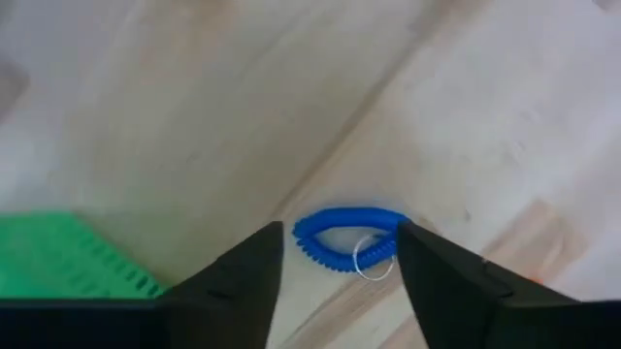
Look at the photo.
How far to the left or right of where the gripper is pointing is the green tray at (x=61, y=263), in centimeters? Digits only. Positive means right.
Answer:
-12.1
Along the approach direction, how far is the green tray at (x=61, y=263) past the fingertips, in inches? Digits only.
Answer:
0.7
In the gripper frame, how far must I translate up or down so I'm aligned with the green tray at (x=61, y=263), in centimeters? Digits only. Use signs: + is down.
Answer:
2.7
